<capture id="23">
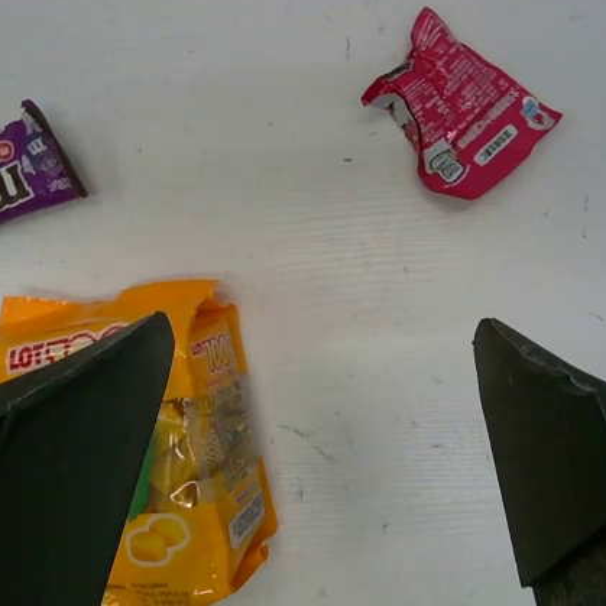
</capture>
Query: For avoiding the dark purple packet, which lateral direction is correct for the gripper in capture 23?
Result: right
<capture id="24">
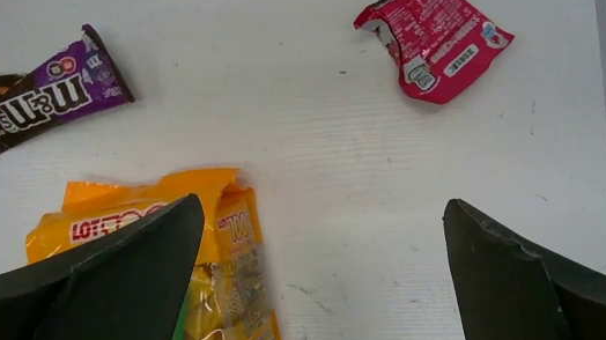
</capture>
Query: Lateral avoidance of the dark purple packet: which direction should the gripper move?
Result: right
